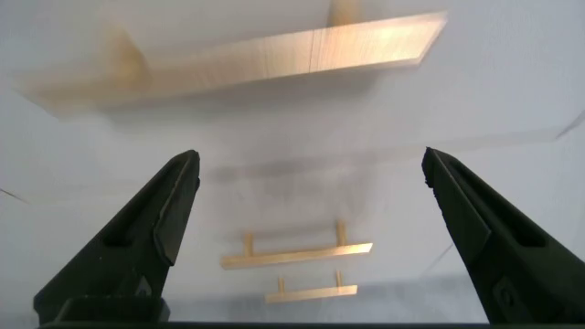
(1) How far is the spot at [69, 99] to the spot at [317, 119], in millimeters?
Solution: 153 mm.
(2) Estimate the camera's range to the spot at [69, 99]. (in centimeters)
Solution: 17.6 cm.
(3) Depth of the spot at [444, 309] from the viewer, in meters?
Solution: 0.673 m.
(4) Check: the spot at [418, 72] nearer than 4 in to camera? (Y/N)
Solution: N.
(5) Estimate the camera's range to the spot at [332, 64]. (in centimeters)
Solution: 17.5 cm.
